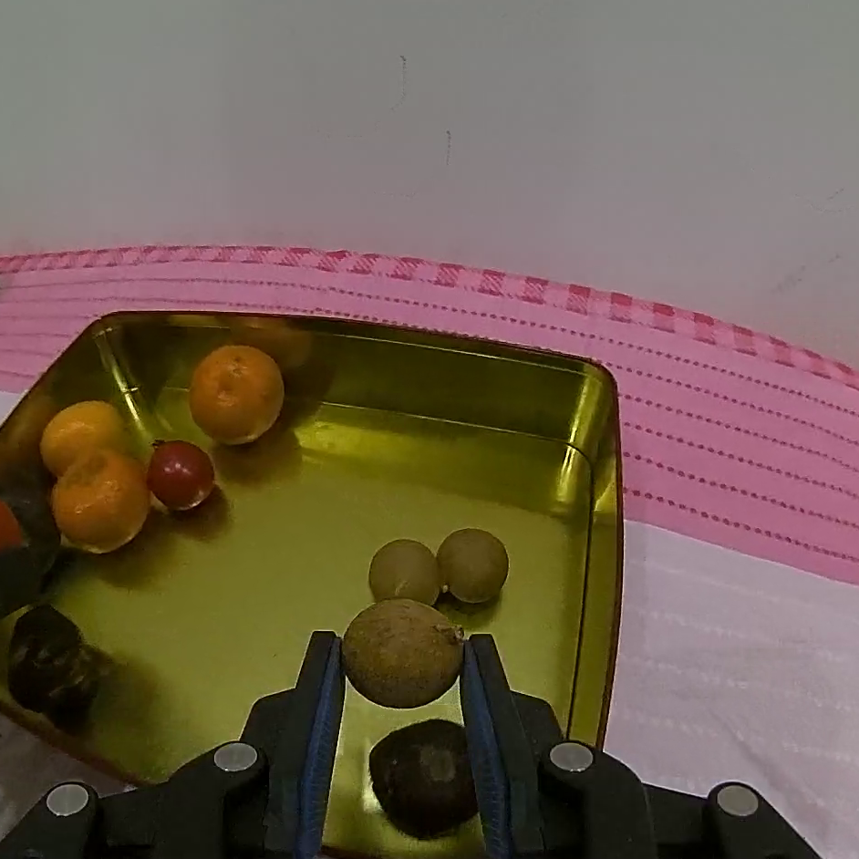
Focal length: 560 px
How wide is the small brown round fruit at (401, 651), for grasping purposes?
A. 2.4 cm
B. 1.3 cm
A

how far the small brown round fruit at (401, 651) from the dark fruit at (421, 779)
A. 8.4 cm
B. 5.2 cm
B

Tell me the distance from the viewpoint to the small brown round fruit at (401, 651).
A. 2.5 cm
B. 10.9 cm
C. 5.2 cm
B

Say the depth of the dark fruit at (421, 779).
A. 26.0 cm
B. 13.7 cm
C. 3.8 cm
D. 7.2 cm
B

